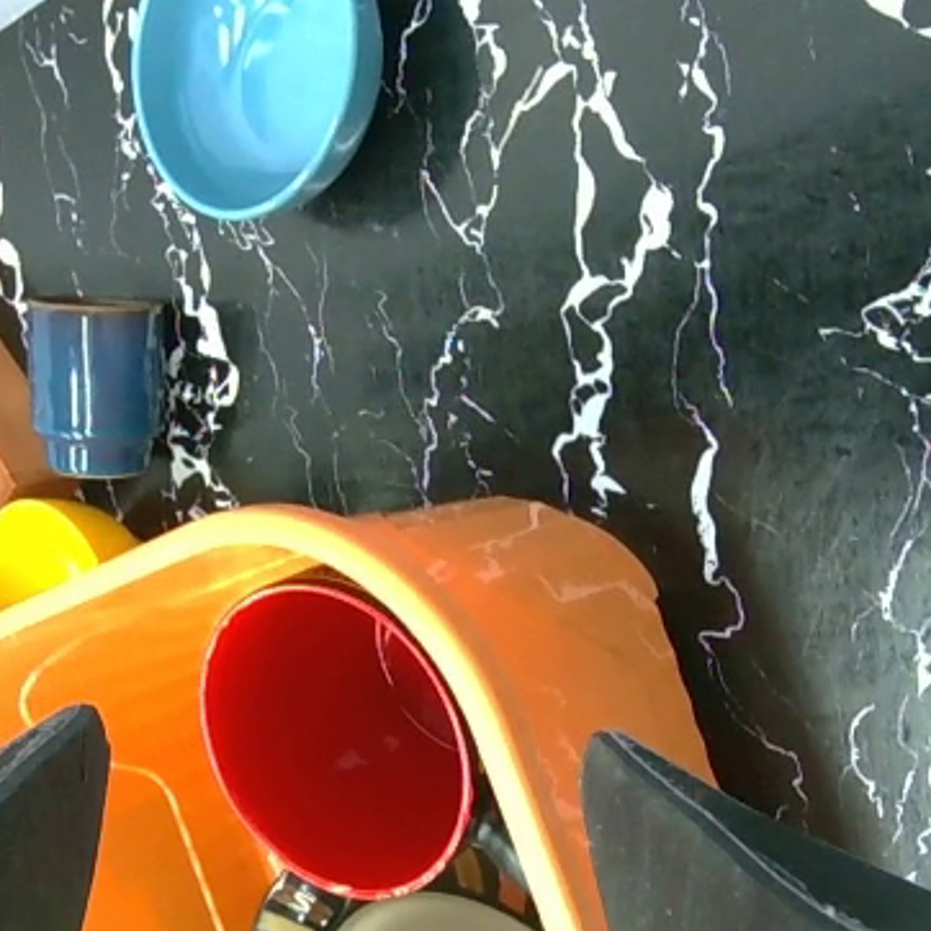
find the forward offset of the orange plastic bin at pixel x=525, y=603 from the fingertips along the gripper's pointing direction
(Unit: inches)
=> The along-axis distance from the fingertips to the orange plastic bin at pixel x=525, y=603 works out to 4 inches.
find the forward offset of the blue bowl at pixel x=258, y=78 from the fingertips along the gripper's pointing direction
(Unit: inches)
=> The along-axis distance from the fingertips to the blue bowl at pixel x=258, y=78 works out to 14 inches.
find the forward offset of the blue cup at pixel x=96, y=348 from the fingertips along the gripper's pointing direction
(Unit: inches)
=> The along-axis distance from the fingertips to the blue cup at pixel x=96, y=348 works out to 12 inches.
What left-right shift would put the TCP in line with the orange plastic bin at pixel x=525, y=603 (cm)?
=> The lateral offset of the orange plastic bin at pixel x=525, y=603 from the gripper fingertips is 5 centimetres to the right.
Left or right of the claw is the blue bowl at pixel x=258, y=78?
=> For alignment with the blue bowl at pixel x=258, y=78, the direction of travel is left.
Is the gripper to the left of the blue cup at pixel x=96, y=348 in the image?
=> No
